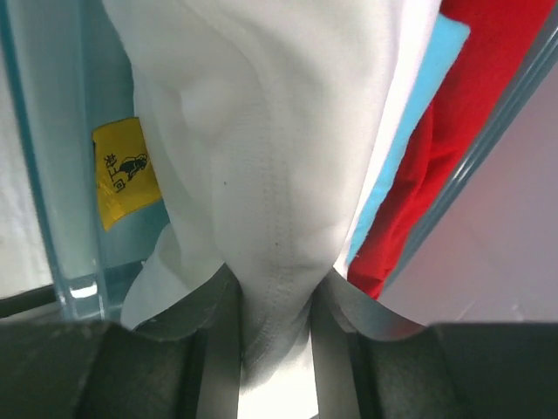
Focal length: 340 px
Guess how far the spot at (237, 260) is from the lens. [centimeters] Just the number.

10.6

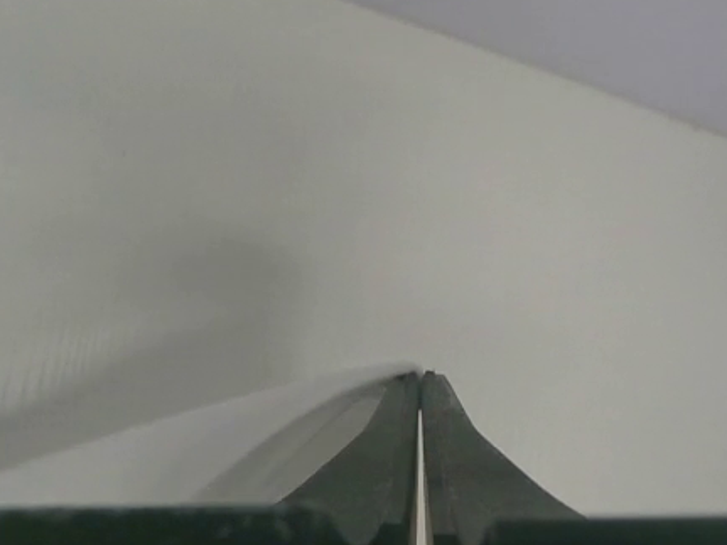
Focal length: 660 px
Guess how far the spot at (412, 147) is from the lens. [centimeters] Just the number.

29.2

